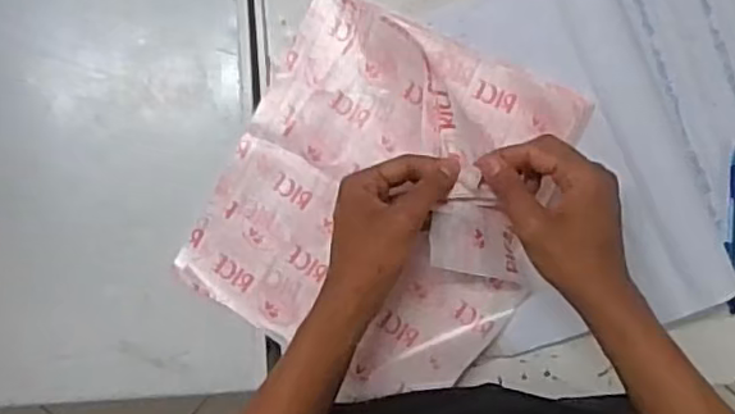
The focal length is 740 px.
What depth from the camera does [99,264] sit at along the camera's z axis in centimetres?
64.5

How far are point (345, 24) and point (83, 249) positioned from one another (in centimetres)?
29.5

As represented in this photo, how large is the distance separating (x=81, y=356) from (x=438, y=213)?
0.332 m

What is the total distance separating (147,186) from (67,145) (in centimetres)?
7.6

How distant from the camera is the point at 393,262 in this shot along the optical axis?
0.526 meters

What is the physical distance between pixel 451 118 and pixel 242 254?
0.211 metres

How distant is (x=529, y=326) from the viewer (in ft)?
2.020

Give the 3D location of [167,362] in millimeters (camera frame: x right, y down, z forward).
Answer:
(-172, 133, 640)

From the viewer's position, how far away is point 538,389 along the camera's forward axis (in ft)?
2.062

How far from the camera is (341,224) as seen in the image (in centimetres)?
54.6

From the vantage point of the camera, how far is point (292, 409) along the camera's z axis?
1.578 ft

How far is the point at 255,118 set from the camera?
628 millimetres

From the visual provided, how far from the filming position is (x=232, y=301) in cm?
62.6

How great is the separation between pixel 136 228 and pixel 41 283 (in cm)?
9.5

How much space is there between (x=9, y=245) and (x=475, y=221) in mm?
399

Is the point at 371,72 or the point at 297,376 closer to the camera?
the point at 297,376

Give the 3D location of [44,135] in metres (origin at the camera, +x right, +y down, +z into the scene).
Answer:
(-0.274, -0.061, 0.636)

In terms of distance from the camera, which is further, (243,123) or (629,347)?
(243,123)

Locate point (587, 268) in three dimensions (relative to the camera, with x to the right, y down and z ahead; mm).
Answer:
(148, 41, 492)

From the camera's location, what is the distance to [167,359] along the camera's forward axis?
0.640 m

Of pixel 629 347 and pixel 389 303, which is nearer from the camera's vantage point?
pixel 629 347
